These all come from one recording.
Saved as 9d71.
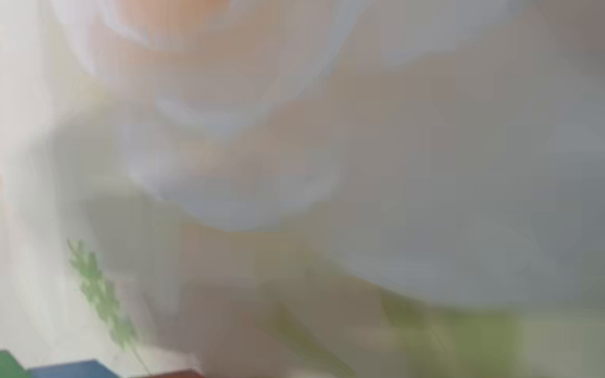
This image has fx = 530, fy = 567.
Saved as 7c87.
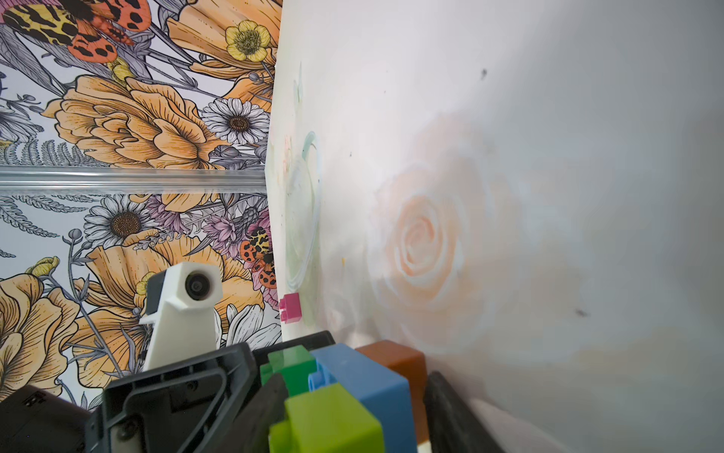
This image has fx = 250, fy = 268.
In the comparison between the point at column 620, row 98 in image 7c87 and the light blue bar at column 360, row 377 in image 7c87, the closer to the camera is the point at column 620, row 98 in image 7c87.
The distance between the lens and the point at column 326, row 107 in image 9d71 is 9.0 centimeters.
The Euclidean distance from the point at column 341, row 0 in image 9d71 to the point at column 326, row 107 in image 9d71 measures 1.6 centimeters.
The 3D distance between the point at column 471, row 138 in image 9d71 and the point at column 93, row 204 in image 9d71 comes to 9.9 centimeters.
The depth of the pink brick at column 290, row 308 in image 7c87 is 33.7 centimeters.
